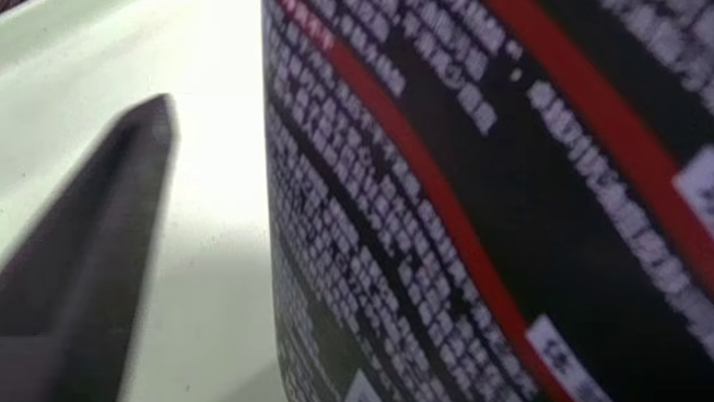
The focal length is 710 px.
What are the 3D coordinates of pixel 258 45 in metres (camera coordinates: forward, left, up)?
(0.189, 0.027, 0.042)

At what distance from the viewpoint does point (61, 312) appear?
0.108 metres

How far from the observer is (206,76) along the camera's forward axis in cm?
18.4

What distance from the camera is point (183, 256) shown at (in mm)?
159

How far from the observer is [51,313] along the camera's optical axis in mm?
107

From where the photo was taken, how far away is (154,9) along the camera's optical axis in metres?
0.196

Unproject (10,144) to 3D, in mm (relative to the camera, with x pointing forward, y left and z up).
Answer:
(175, 88, 14)

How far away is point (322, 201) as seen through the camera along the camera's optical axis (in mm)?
98

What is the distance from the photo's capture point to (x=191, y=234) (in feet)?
0.530

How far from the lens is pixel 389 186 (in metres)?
0.084

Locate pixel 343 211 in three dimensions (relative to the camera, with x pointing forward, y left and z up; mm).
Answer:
(95, 2, -1)

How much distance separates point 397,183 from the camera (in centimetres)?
8.3
